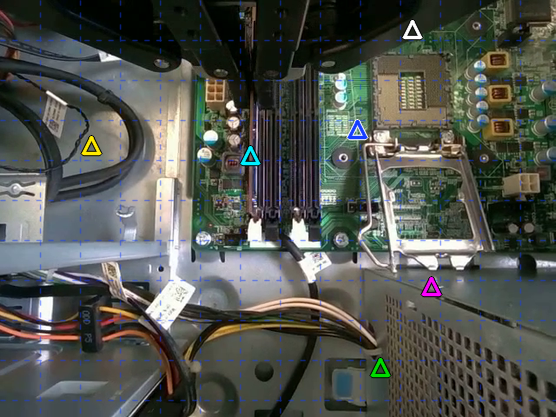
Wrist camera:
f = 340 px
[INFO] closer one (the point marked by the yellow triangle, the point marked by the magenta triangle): The point marked by the magenta triangle.
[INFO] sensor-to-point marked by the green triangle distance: 152 mm.
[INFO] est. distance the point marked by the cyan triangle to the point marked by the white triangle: 98 mm.
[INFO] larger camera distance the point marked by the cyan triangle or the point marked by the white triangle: The point marked by the cyan triangle.
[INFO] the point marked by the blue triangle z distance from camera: 184 mm.
